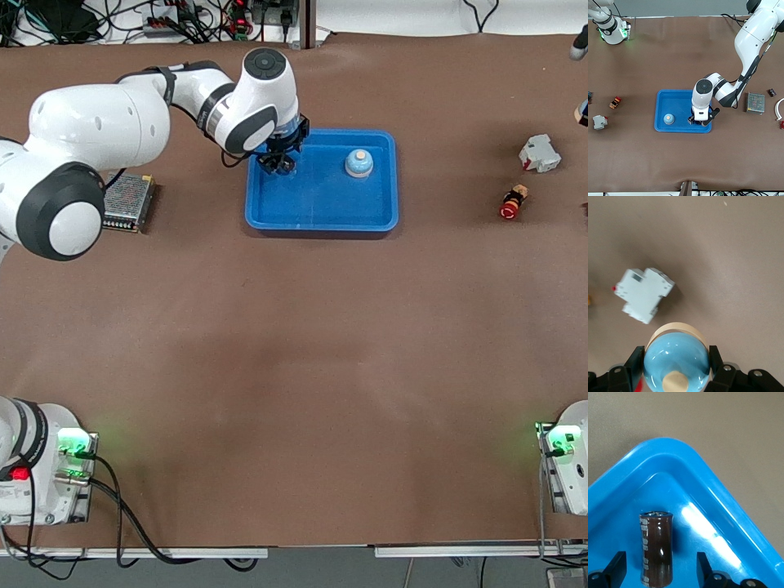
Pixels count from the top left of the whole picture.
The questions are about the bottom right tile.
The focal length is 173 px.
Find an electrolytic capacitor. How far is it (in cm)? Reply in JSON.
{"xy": [656, 551], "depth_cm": 13.7}
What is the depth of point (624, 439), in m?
0.157
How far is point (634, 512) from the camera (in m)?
0.161
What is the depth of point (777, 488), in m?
0.183
